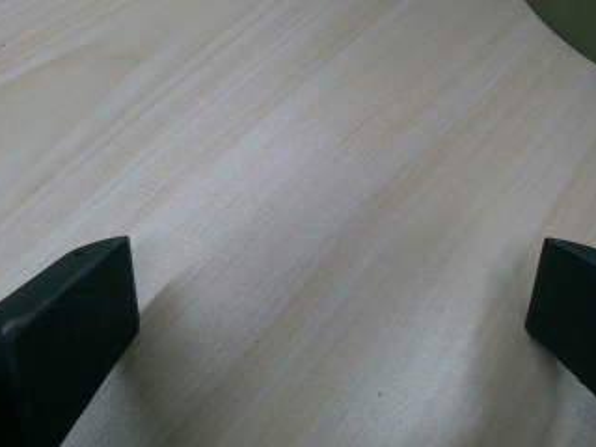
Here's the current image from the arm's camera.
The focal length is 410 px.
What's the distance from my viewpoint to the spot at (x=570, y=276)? The camera is 77 millimeters from the spot at (x=570, y=276).
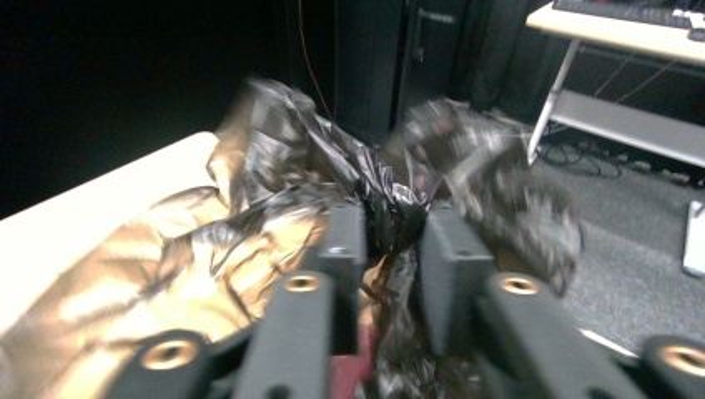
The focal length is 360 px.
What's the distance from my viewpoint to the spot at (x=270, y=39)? The camera is 1329 millimeters from the spot at (x=270, y=39).
